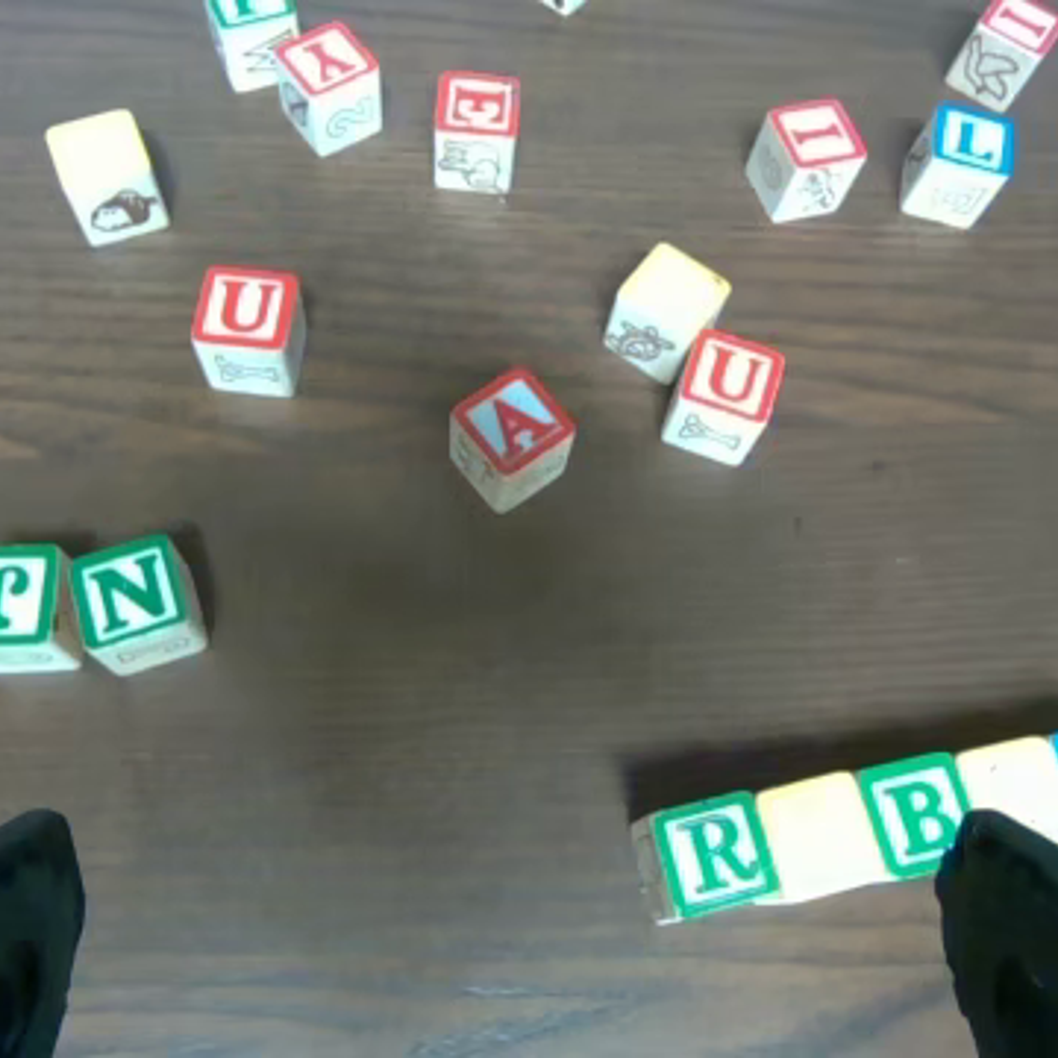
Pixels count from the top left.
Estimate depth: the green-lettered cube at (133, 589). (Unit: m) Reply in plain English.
The z-distance from the camera to the green-lettered cube at (133, 589) is 0.272 metres.

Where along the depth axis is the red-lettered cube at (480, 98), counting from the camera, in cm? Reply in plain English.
The distance between the lens and the red-lettered cube at (480, 98) is 35.1 centimetres.

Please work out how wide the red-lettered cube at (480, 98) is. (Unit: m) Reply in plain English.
The width across the red-lettered cube at (480, 98) works out to 0.030 metres.

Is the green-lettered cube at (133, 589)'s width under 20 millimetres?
No.

